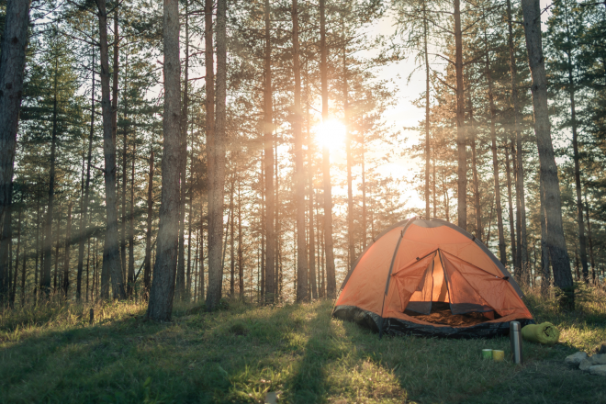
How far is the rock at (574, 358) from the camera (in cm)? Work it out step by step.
Opposite edges: (565, 358), (585, 358)
Physical size ≈ 25.8 cm
Size in pixels = 585 − 565 = 20 px
Focal length ≈ 400 px
Depth = focal length × physical size ÷ size in pixels = 400 × 25.8 ÷ 20 = 516.0 cm
